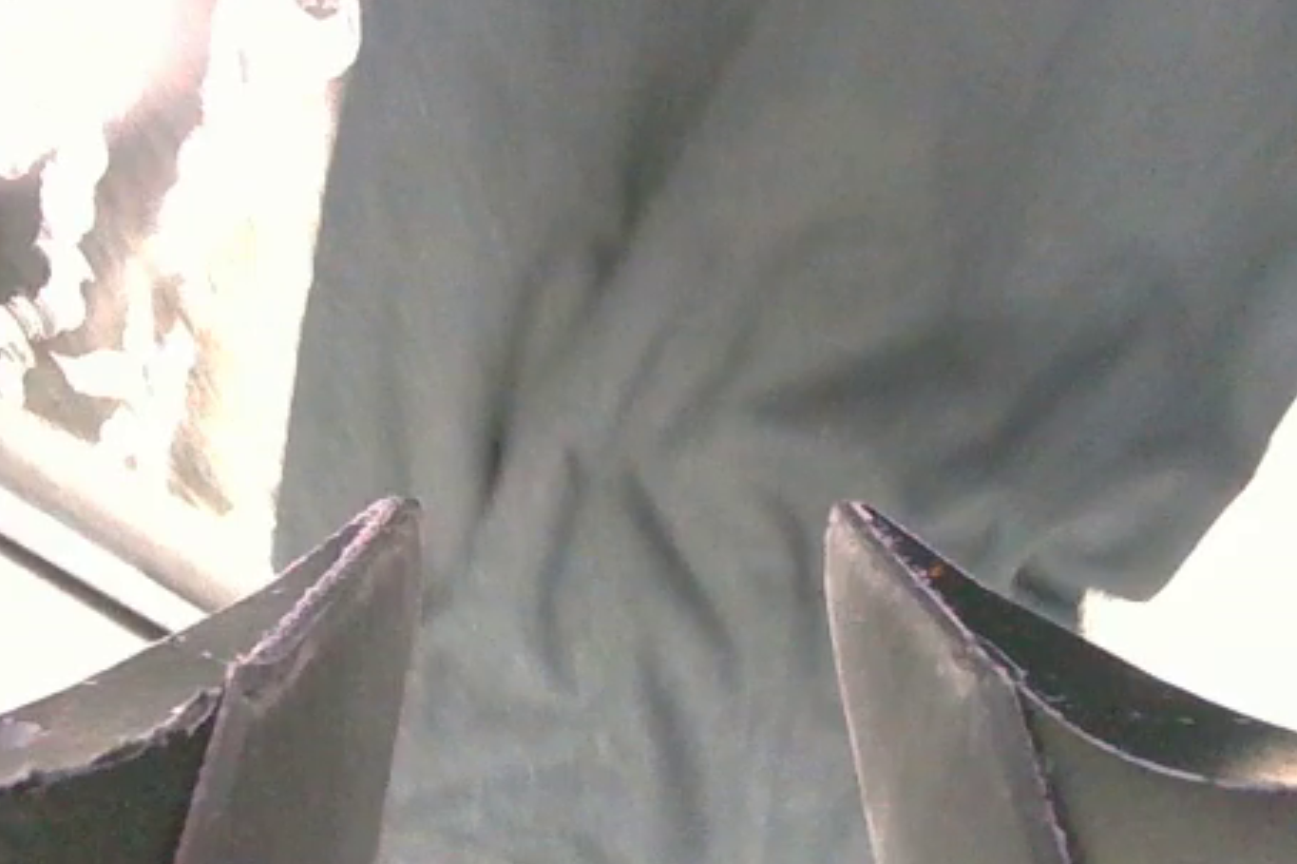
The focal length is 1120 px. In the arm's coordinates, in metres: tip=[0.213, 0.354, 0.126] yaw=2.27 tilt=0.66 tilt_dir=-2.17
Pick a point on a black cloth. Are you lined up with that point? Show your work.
Black cloth: pixel (910, 101)
Where the gripper would land if lowered straight down: (729, 351)
Error right in the picture ≈ 0.038 m
Error up in the picture ≈ 0.056 m
Picture right, in the arm's axes = (cos(yaw), sin(yaw)) = (cos(2.27), sin(2.27)) = (-0.644, 0.765)
Picture up, in the arm's axes = (-sin(yaw), cos(yaw)) = (-0.765, -0.644)
Move = error right × picture right + error up × picture up = 0.038 × (-0.644, 0.765) + 0.056 × (-0.765, -0.644) = (-0.067, -0.007) m
New position = tip + move = (0.213, 0.354) + (-0.067, -0.007) = (0.146, 0.347) m
Length of the move = √((-0.067)² + (-0.007)²) = 0.067 m
Lined up (within 0.02 m)? 0.067 ≥ 0.02, so no
